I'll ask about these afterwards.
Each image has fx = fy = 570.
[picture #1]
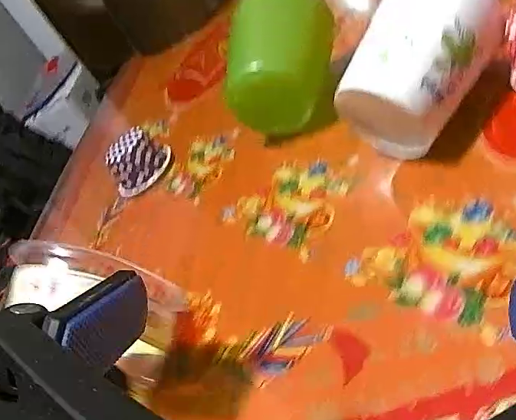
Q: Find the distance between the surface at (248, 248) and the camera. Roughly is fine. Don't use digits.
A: three hundred three millimetres
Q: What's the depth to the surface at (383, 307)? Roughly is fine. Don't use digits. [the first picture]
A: two hundred twenty-three millimetres
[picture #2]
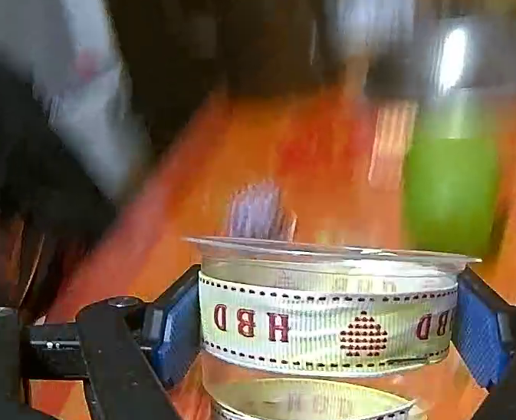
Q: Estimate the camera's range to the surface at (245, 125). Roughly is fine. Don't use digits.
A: six hundred thirty-three millimetres
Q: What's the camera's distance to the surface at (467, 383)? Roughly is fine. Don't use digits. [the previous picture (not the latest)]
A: one hundred seventy-nine millimetres
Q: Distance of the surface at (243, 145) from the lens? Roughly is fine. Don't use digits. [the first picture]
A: three hundred eighty-three millimetres
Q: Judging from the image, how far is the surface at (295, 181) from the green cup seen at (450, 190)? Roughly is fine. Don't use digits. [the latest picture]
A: one hundred eighty-seven millimetres
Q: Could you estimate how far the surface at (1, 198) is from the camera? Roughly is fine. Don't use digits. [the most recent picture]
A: one thousand sixty-five millimetres
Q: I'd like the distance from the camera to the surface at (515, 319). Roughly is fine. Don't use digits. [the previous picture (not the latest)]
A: one hundred nineteen millimetres
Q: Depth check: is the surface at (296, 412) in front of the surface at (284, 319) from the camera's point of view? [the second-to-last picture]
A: yes
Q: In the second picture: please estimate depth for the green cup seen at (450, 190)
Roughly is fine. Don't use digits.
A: three hundred twenty-six millimetres
